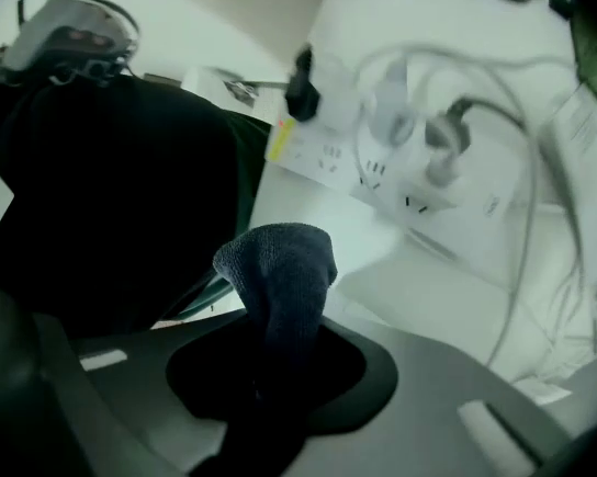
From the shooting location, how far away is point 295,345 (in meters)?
0.072

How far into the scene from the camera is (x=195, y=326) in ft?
0.238

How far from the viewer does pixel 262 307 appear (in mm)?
83

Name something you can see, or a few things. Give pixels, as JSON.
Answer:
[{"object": "white power strip", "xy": [400, 159]}, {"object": "white worktop", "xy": [421, 281]}, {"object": "cloth", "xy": [278, 270]}]

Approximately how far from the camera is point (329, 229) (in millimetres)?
221

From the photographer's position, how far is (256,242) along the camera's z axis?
0.089m

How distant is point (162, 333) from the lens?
0.221 feet
